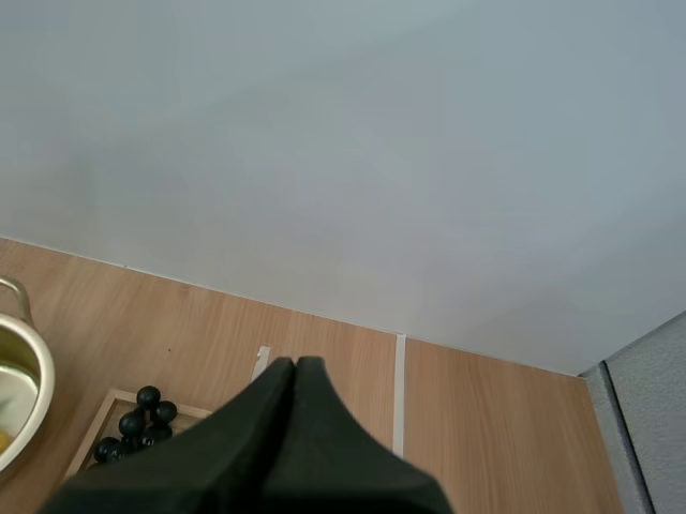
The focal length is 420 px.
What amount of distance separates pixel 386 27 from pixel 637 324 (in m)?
0.435

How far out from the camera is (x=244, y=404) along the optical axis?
83mm

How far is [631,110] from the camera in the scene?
28.3 cm

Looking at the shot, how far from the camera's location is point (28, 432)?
0.310m

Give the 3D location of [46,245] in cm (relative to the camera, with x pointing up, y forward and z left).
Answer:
(1.8, 48.7, 35.4)

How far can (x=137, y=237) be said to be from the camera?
1.487 ft

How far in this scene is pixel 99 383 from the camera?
1.350ft

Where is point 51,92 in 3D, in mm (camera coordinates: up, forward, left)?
(133, 324, 231)

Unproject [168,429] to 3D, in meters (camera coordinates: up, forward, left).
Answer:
(-0.155, 0.378, 0.162)

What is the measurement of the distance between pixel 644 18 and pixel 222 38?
0.851ft

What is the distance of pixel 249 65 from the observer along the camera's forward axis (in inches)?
11.39

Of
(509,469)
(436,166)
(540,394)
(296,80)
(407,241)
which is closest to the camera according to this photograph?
(296,80)

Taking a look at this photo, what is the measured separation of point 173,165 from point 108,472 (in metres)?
0.360

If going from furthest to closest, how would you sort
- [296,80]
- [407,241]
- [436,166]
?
1. [407,241]
2. [436,166]
3. [296,80]

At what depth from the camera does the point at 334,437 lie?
7.1 cm

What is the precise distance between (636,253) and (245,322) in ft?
1.357

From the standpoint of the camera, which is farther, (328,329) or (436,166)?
(328,329)

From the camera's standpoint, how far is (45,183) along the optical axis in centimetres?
40.5

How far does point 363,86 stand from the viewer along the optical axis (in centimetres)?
29.1

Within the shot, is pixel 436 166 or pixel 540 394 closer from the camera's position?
pixel 436 166

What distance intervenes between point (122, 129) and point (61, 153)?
78 millimetres

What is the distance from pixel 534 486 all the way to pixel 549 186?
0.336 metres
